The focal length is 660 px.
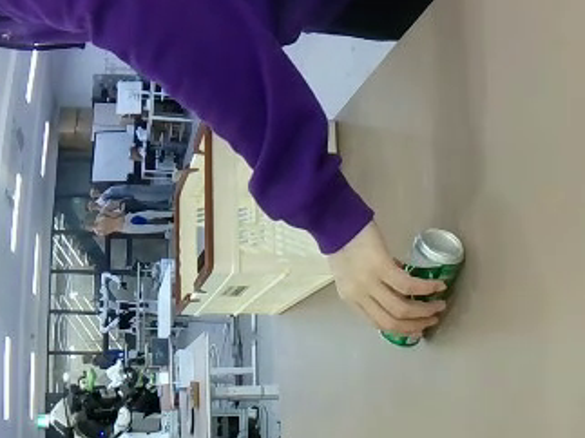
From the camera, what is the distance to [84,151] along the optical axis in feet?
16.956

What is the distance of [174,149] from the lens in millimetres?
5238

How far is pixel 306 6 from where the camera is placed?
2.683 feet

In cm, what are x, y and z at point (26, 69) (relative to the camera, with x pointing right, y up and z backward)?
(-218.7, 128.7, -506.4)

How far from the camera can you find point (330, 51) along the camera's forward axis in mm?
3048

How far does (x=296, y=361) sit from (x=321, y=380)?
7.30 inches

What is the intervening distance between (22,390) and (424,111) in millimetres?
4807

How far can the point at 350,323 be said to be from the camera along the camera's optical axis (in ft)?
3.252

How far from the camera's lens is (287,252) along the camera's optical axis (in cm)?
91.5

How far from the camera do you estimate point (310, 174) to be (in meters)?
0.629

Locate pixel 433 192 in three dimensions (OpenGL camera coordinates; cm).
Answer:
(16.6, 3.3, -76.5)

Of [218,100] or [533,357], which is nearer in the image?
[533,357]

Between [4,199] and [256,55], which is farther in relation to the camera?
[4,199]

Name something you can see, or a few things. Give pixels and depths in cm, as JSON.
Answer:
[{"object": "can", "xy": [439, 250], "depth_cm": 67.0}]

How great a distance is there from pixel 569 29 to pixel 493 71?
13.3cm

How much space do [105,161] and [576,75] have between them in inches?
194.58

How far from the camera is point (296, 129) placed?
2.009 feet
